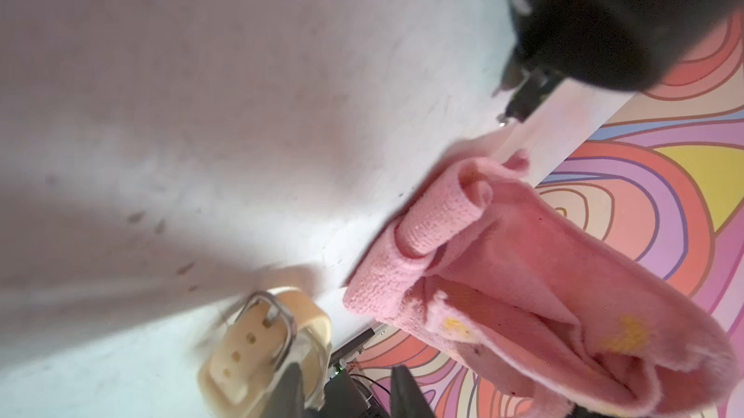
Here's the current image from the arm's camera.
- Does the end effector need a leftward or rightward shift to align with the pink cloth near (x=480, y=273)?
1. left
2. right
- 2.
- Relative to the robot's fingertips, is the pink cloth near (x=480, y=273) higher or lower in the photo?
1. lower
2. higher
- 2.
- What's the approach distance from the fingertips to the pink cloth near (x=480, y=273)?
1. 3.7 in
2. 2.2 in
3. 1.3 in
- 2.
